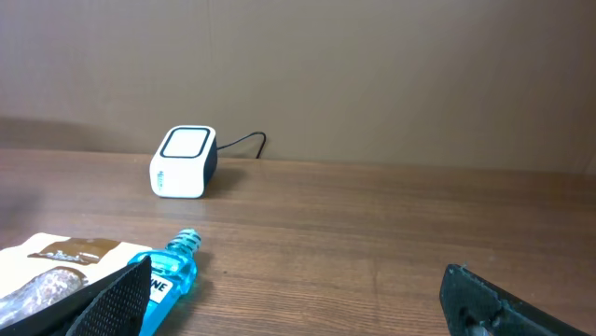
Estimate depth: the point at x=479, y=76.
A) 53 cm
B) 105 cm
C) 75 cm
A)
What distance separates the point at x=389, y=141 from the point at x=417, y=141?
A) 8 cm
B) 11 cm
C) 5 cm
C)
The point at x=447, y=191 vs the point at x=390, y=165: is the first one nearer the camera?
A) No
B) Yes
B)
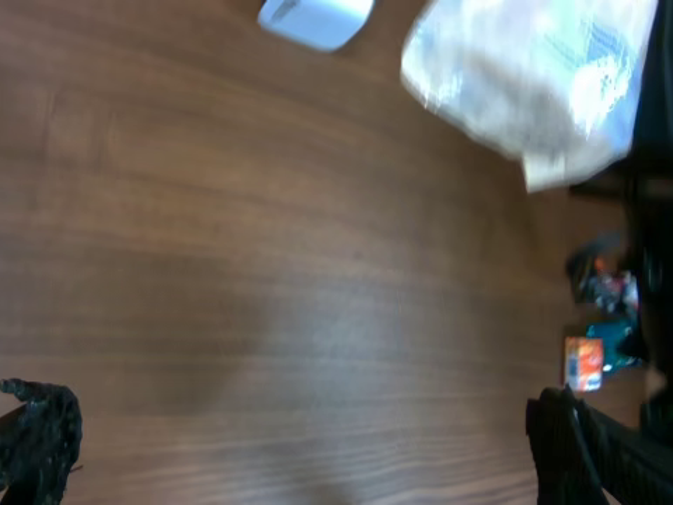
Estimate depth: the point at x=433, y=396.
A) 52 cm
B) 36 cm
A)
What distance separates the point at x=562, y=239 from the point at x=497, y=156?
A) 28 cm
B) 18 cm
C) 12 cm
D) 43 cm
B)
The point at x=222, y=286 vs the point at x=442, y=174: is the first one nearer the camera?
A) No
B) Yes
B)
